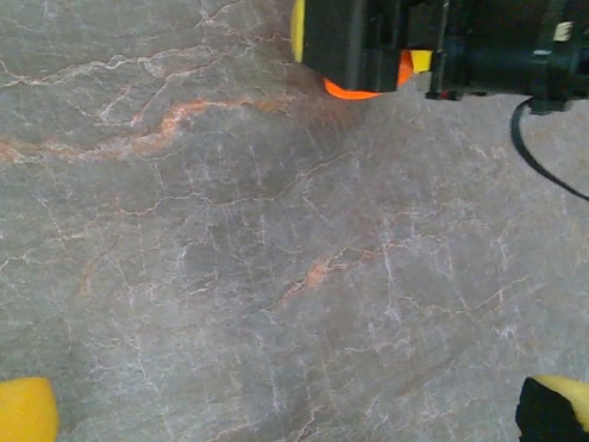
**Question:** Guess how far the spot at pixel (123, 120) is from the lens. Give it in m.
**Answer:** About 0.210 m

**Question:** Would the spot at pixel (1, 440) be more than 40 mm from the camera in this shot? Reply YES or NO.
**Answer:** YES

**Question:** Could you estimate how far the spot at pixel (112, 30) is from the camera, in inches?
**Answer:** About 8.5 in

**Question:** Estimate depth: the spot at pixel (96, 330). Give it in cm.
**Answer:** About 18.7 cm

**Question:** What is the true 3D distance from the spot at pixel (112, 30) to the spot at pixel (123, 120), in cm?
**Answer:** About 4.4 cm

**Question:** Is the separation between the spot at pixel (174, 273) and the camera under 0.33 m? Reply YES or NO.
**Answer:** YES

